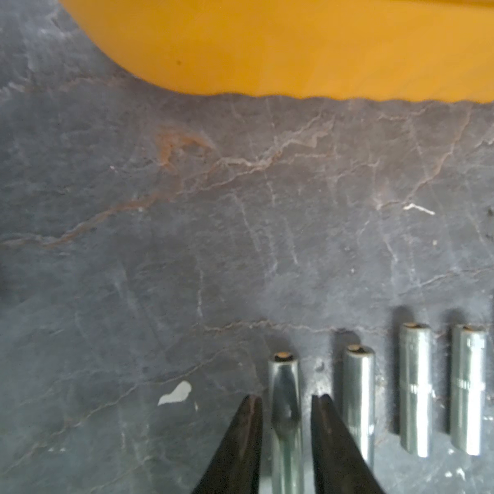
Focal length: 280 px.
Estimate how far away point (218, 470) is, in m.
0.061
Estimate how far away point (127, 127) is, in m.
0.096
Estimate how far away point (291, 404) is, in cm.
9.8
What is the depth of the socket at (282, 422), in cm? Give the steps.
Real span ≈ 1.1 cm
Opposite edges: (270, 423), (301, 422)
Apparent span = √((301 − 270)² + (423 − 422)²) = 31 px
Distance = focal length × real span ÷ apparent span = 280 × 1.1 ÷ 31 = 9.9 cm
